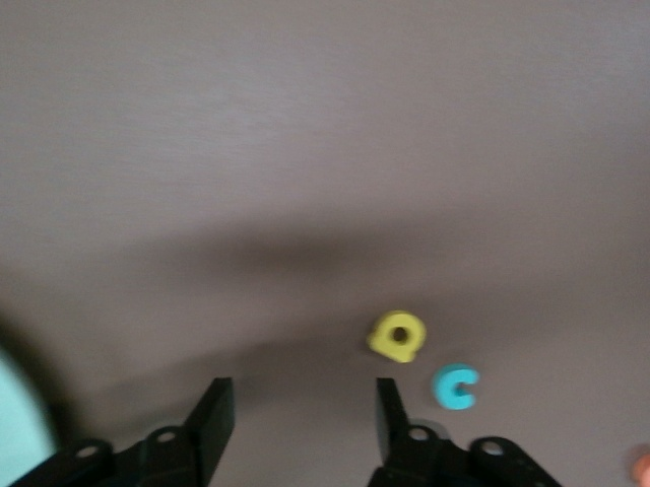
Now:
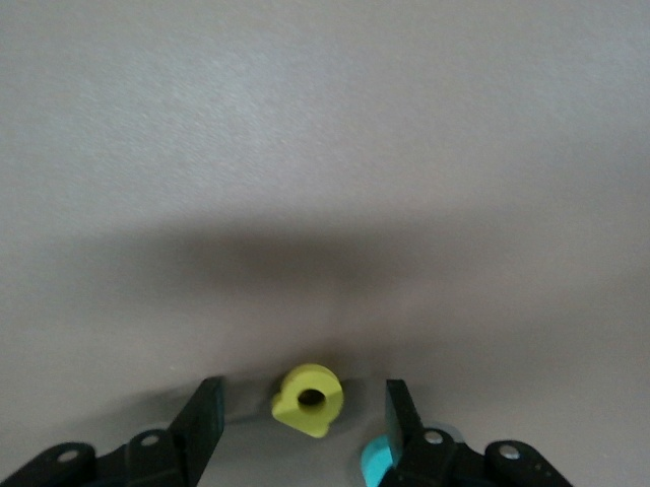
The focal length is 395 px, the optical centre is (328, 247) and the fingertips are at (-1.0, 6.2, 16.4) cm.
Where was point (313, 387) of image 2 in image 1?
[400, 325]
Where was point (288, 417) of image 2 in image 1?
[382, 348]
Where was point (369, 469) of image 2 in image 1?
[440, 389]
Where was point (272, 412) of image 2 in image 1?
[369, 345]
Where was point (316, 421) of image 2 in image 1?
[402, 350]
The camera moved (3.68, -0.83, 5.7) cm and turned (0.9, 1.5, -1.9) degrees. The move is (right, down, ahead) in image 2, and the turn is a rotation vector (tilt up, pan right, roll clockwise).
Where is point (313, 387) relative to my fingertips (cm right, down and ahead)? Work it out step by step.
Same point in image 1: (400, 325)
Lens distortion: small
Without the rotation = (400, 325) rotated by (-0.9, -1.5, 1.9) degrees = (387, 333)
Shift in x = 387 - 313 = 74 px
Pixels from centre = 387 - 328 = 59 px
Depth = (focal length × move right - pixels from centre × move ahead) / shift = (395 × 3.68 - 59 × 5.7) / 74 = (1453.6 - 336.3) / 74 = 1117.3 / 74 = 15.1 cm
Right of the camera = (x - centre x) × depth / focal length = (313 - 328) × 15.1 / 395 = -0.6 cm
Down from the camera = (y - centre y) × depth / focal length = (387 - 247) × 15.1 / 395 = 5.4 cm
From the fingertips = (right, down, depth) - fingertips = (-0.6, 5.4, 15.1) - (-1.0, 6.2, 16.4) = (0.4, -0.8, -1.3) cm
If I closed now, would that point be between the fingertips? maybe
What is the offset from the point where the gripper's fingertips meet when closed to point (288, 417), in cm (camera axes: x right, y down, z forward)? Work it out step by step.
Same point in image 1: (382, 348)
Lens distortion: small
Without the rotation = (382, 348) rotated by (-0.9, -1.5, 1.9) degrees = (368, 356)
Shift in x = 368 - 288 = 80 px
Pixels from centre = 368 - 328 = 40 px
Depth = (focal length × move right - pixels from centre × move ahead) / shift = (395 × 3.68 - 40 × 5.7) / 80 = (1453.6 - 228) / 80 = 1225.6 / 80 = 15.3 cm
Right of the camera = (x - centre x) × depth / focal length = (288 - 328) × 15.3 / 395 = -1.5 cm
Down from the camera = (y - centre y) × depth / focal length = (417 - 247) × 15.3 / 395 = 6.6 cm
From the fingertips = (right, down, depth) - fingertips = (-1.5, 6.6, 15.3) - (-1.0, 6.2, 16.4) = (-0.5, 0.4, -1.1) cm
If I closed now, would that point be between the fingertips? yes
